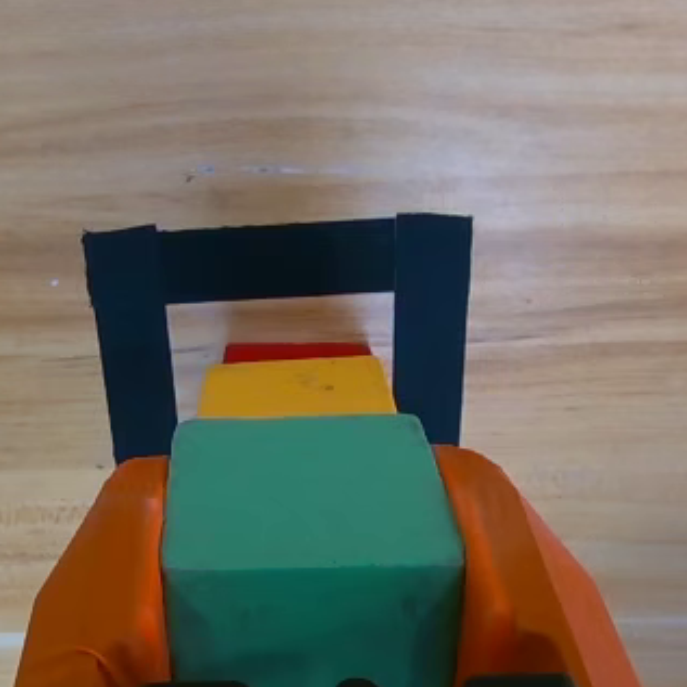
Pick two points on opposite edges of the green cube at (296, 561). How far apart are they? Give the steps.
True size: about 3.9 cm
Opposite edges: (163, 565), (462, 557)
Size in the image = sqrt((462 - 163)^2 + (565 - 557)^2) = 299 px
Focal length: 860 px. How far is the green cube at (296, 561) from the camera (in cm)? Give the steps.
Distance from the camera = focal length * true size / size in the image = 860 * 3.9 / 299 = 11.2 cm
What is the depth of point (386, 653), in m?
0.117
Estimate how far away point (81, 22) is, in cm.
20.6
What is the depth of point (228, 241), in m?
0.227
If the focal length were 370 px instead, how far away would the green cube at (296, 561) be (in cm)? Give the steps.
Distance from the camera = focal length * true size / size in the image = 370 * 3.9 / 299 = 4.8 cm
